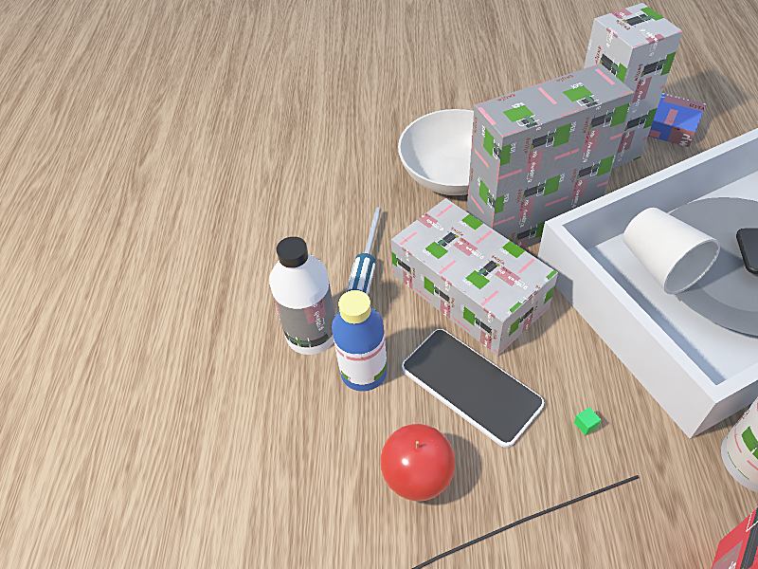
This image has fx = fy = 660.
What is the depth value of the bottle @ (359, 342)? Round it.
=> 64 centimetres
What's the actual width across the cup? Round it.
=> 6 centimetres
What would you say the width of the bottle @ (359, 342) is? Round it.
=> 5 centimetres
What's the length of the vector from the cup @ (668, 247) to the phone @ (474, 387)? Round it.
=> 26 centimetres
